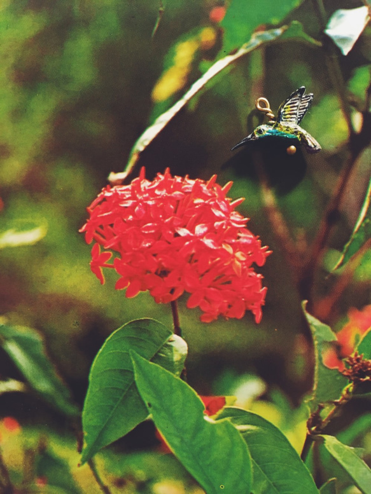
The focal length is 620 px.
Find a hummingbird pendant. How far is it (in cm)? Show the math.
Pixel: (286, 122)
Endpoints: (231, 148), (312, 99)
Size in pixels = sqrt((312 - 231)^2 + (148 - 99)^2) = 95 px
Real size ≈ 2.5 cm
Depth = focal length * real size / size in pixels = 620 * 2.5 / 95 = 16.3 cm
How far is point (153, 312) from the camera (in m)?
0.161
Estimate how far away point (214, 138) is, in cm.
16.5
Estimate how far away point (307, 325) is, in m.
0.163
